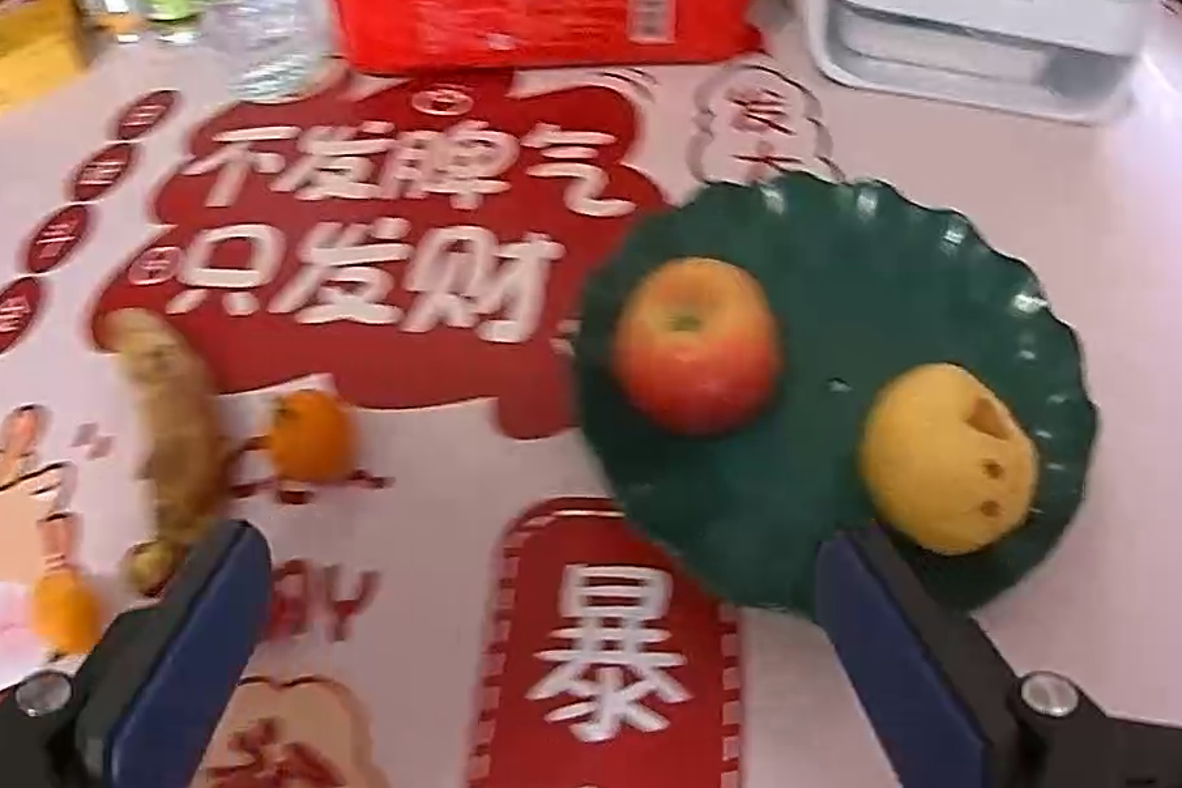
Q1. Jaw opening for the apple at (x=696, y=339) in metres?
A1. 0.065 metres

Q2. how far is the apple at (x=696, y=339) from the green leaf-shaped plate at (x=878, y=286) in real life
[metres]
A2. 0.129 metres

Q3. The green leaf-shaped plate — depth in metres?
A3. 0.370 metres

